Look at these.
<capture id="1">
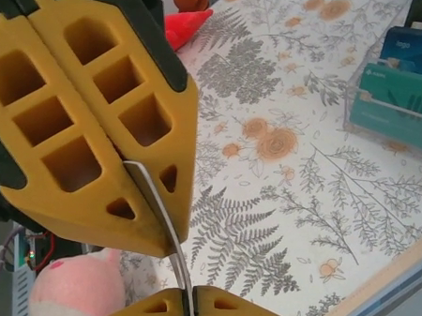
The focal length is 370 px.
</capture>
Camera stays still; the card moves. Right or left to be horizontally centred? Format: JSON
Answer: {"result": "left"}
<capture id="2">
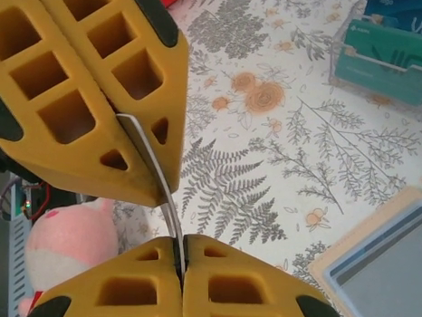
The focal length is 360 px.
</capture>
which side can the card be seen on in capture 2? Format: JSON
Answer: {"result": "right"}
